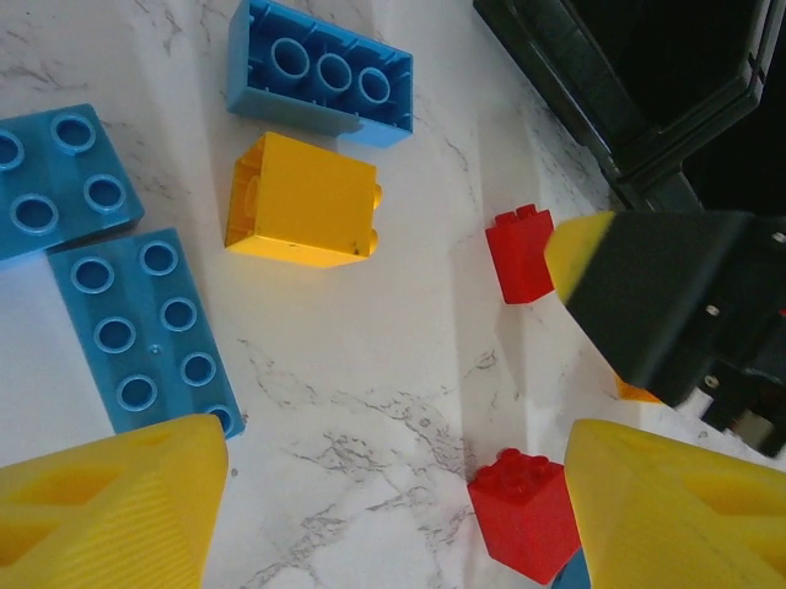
Q1. After rotating the image a quarter turn to the right, would the blue lego located at x=66, y=190 sit below or above the blue plastic brick located at x=303, y=73?
A1. above

Q2. Would it be a mistake to describe the red lego located at x=520, y=497 as being to the left of the yellow lego located at x=303, y=203 in this photo?
A2. yes

Q3. Picture a shutter sliding up over the image from the bottom. Which gets covered first: the blue plastic brick located at x=303, y=73 or the yellow lego located at x=303, y=203?
A3. the yellow lego

Q4. Which side of the blue lego located at x=66, y=190, right or left from the camera's view, is farther from the yellow lego located at x=303, y=203 for a hand to reach in?
A4. left

Q5. Turn the picture upside down. Is the blue plastic brick located at x=303, y=73 now to the right or left of the red lego located at x=520, y=497?
A5. right

